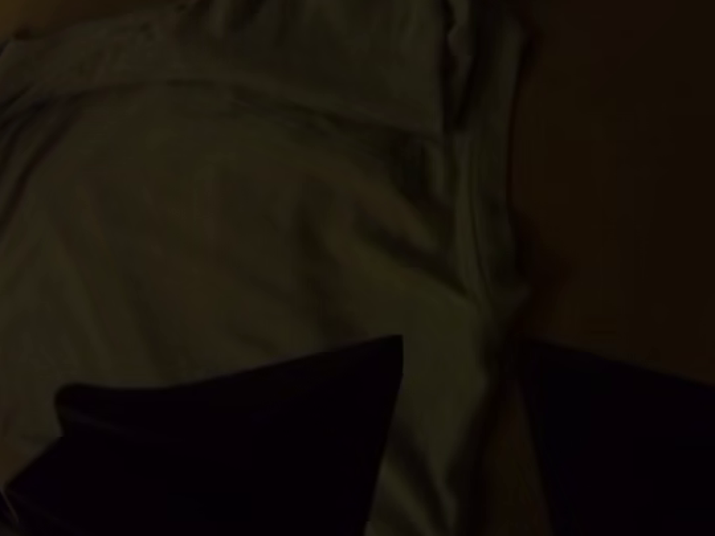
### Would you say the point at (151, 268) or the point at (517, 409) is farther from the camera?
the point at (151, 268)

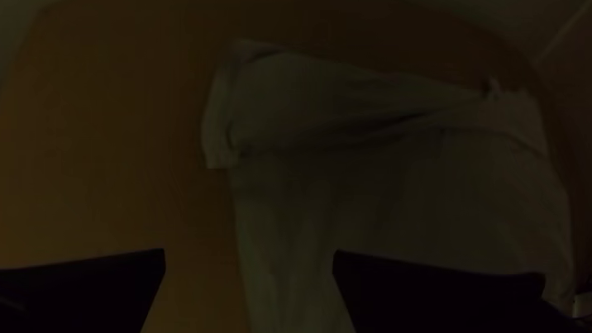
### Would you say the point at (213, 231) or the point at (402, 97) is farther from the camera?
the point at (402, 97)

